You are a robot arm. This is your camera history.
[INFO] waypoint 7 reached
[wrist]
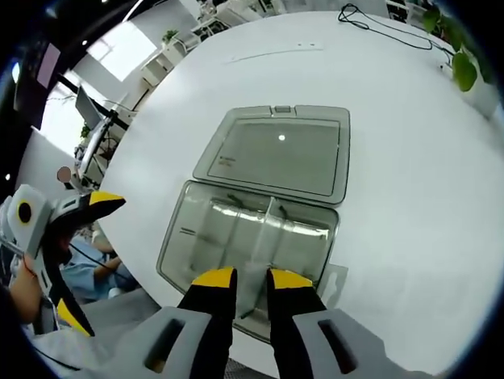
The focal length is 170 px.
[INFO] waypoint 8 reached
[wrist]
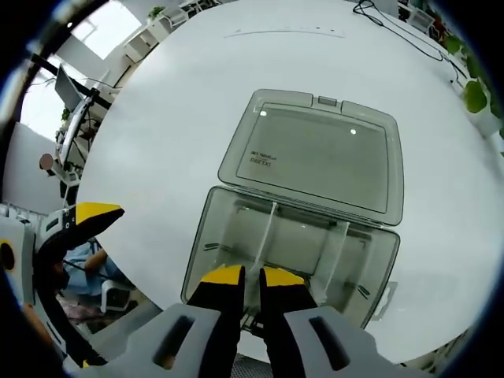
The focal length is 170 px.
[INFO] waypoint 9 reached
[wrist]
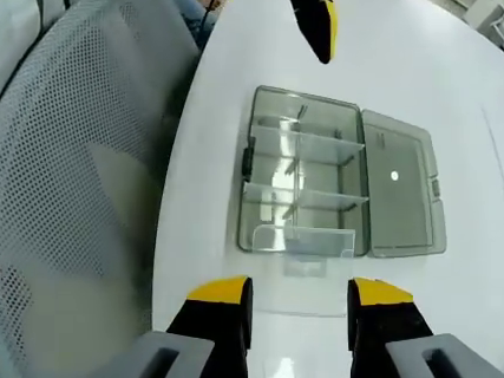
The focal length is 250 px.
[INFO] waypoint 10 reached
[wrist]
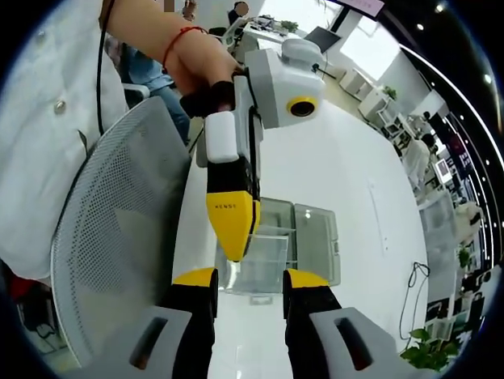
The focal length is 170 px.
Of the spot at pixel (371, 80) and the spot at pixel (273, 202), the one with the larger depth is the spot at pixel (371, 80).
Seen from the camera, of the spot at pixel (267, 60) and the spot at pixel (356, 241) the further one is the spot at pixel (356, 241).
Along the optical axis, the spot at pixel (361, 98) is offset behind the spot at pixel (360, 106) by 45cm.
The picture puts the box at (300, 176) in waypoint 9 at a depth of 26cm.
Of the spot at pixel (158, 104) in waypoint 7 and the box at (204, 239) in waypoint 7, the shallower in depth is the box at (204, 239) in waypoint 7.
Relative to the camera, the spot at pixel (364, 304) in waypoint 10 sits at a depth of 29cm.
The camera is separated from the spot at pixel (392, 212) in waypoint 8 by 10cm.
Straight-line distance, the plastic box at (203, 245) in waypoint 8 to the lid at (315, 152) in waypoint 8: 13cm.
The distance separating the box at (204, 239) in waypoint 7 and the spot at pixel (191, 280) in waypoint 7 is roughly 6cm.
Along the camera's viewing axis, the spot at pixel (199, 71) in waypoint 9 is 29cm out.
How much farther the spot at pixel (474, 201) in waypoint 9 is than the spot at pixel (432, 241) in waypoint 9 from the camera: 5cm.
